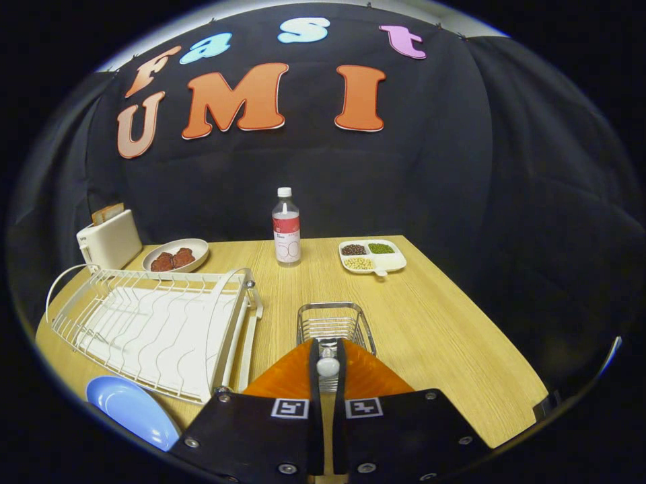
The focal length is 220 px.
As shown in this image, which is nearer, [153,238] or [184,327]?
[184,327]

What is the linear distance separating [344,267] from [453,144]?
0.600m

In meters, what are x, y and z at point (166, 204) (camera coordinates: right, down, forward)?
(-0.533, -0.153, 0.606)

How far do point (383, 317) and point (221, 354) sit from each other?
24.4 centimetres

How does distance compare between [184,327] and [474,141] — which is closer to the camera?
[184,327]

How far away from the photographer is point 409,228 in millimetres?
719

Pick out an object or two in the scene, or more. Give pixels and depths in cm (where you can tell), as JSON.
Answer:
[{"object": "basket", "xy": [333, 323]}, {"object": "blue plate", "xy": [131, 409]}, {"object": "bench", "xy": [428, 316], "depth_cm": 31.5}, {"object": "dish rack", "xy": [158, 329], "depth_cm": 25.1}, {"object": "spoon", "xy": [328, 367], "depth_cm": 10.1}]

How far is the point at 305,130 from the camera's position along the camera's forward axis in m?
0.561

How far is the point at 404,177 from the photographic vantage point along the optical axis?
0.643 metres

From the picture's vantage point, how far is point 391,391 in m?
0.072

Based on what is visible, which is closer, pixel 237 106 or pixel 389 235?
pixel 237 106

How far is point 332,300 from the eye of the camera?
36.7 cm

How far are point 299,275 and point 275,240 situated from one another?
0.098 m

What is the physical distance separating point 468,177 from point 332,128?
48.6cm

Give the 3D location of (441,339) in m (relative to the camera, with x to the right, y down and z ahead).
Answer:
(0.175, 0.162, 0.259)

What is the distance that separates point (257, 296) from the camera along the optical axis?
1.048ft

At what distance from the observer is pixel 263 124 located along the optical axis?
53.7cm

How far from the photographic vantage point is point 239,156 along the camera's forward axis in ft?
1.889
